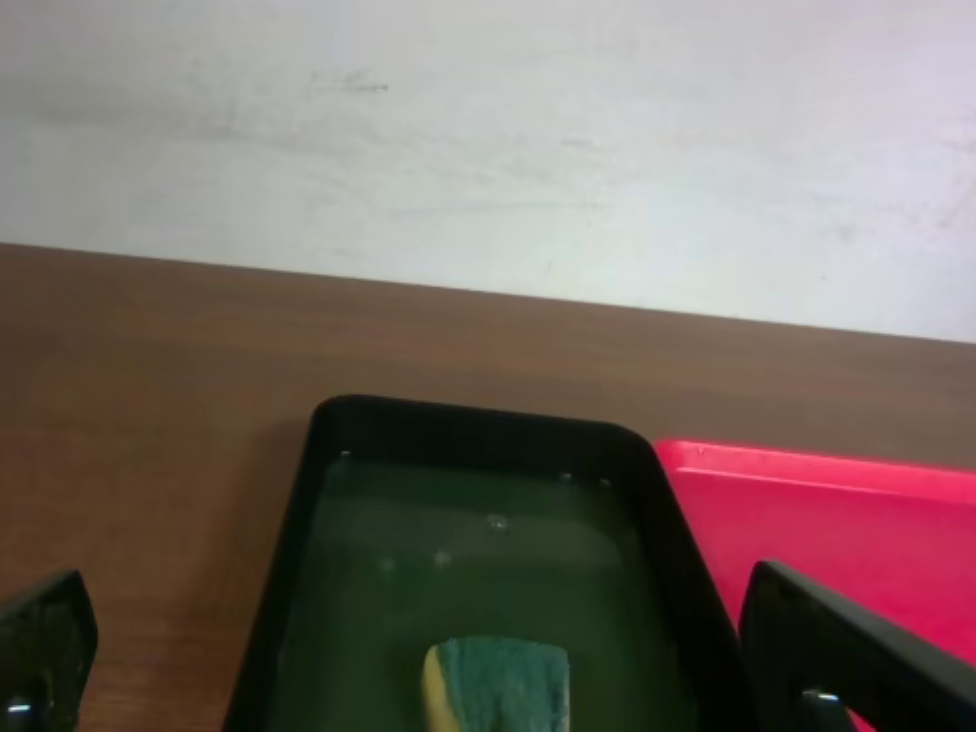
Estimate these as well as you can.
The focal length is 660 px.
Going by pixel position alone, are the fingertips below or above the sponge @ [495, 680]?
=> The fingertips appear above the sponge @ [495, 680] in the image.
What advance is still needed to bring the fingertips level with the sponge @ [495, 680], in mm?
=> 94 millimetres forward.
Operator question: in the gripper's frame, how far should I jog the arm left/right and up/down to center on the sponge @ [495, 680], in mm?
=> It's 27 millimetres right and 135 millimetres down.
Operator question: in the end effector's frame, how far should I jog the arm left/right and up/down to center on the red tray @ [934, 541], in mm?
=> Shift 301 millimetres right and 190 millimetres down.
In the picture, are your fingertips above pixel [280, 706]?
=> Yes.
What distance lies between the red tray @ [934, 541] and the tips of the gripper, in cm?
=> 42 centimetres in a straight line.
